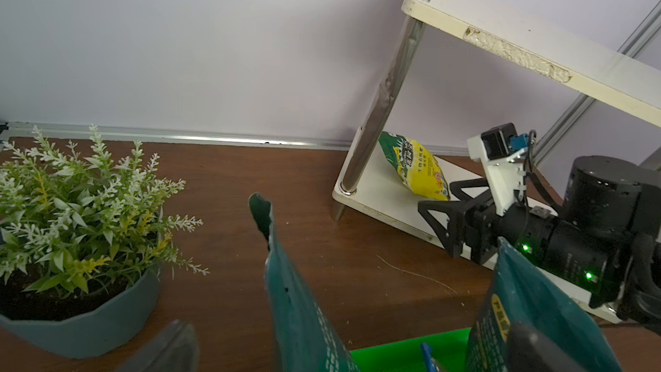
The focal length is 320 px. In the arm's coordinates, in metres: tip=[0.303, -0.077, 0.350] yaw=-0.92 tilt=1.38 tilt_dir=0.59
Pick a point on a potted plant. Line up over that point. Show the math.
Potted plant: at (71, 213)
Where the gripper would land: below the picture
Error right in the picture: about -0.174 m
Error up in the picture: about 0.118 m
Picture right, in the arm's axes = (cos(yaw), sin(yaw)) = (cos(-0.92), sin(-0.92)) = (0.606, -0.796)
Picture up, in the arm's axes = (-sin(yaw), cos(yaw)) = (0.796, 0.606)
Move = error right * picture right + error up * picture up = -0.174 * (0.606, -0.796) + 0.118 * (0.796, 0.606) = (-0.012, 0.210) m
New position = tip + move = (0.303, -0.077) + (-0.012, 0.210) = (0.291, 0.133) m
Distance to move = sqrt((-0.012)^2 + 0.210^2) = 0.210 m
Lined up to begin with (within 0.02 m)? 0.210 >= 0.02, so no
